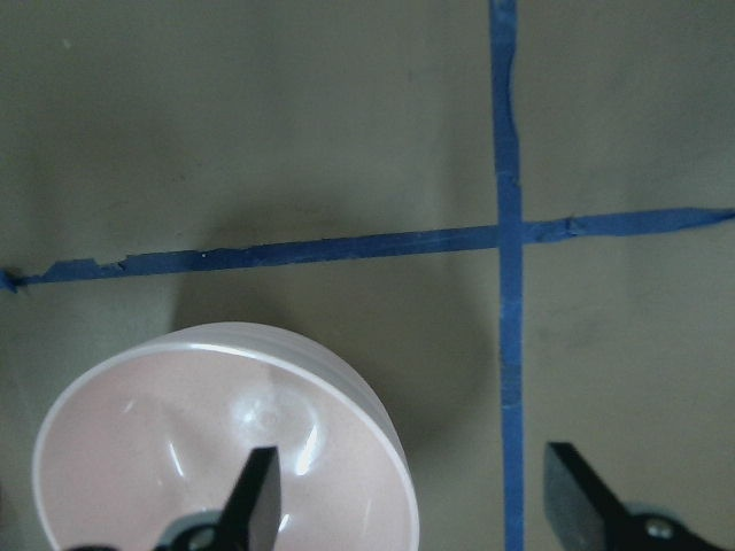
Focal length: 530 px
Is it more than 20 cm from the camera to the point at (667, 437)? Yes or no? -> Yes.
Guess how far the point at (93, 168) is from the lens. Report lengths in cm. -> 23.0 cm from the camera.
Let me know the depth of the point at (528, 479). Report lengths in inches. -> It's roughly 10.4 in from the lens.
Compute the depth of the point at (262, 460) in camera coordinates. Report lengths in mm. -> I'd estimate 141 mm.
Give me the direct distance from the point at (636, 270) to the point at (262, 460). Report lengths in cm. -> That's roughly 17.2 cm.
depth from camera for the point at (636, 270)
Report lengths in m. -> I'd estimate 0.225 m.
